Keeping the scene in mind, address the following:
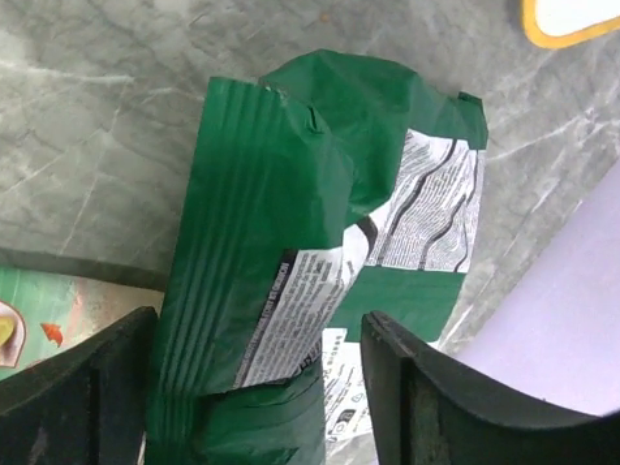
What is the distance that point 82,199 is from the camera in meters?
0.17

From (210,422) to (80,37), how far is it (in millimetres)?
120

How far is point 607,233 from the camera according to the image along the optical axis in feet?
1.49

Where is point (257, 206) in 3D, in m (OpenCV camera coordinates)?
(-0.011, -0.005, 0.108)

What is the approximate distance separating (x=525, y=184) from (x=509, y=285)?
97 millimetres

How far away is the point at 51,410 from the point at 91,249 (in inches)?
4.62

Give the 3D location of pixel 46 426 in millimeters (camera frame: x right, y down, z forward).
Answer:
(-40, 30, 74)

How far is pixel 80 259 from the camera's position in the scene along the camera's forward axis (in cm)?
18.3

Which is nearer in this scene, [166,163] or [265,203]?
[265,203]

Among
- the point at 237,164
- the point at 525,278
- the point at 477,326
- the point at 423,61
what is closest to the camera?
the point at 237,164

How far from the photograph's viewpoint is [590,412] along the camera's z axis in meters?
0.40

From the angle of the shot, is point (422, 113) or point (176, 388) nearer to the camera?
point (176, 388)

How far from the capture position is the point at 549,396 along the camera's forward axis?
0.42 metres

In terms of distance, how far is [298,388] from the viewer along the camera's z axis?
13.3 centimetres

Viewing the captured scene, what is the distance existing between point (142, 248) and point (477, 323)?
0.980 feet

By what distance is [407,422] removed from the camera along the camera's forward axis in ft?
0.33

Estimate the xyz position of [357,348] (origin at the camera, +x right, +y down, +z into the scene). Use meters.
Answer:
(0.021, 0.052, 0.229)

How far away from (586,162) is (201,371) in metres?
0.38

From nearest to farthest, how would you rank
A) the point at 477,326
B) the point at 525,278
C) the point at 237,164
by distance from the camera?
the point at 237,164 → the point at 477,326 → the point at 525,278

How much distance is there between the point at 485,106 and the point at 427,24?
73mm

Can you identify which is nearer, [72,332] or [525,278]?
[72,332]

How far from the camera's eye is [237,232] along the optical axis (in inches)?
4.34

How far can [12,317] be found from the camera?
0.541ft
